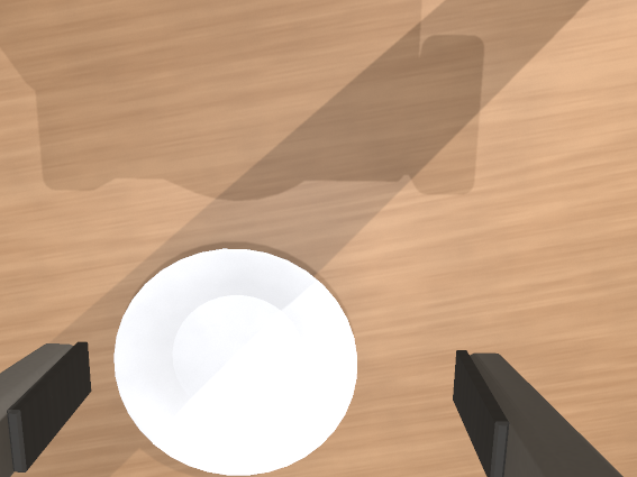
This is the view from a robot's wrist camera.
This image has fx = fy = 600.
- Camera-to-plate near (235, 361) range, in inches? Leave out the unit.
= 15.5
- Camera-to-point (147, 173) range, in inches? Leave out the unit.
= 14.6
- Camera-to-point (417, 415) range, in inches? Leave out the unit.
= 16.1
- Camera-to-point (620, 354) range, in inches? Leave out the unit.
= 15.9
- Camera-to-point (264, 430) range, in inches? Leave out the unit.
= 15.7
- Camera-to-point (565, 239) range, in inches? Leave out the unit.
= 15.2
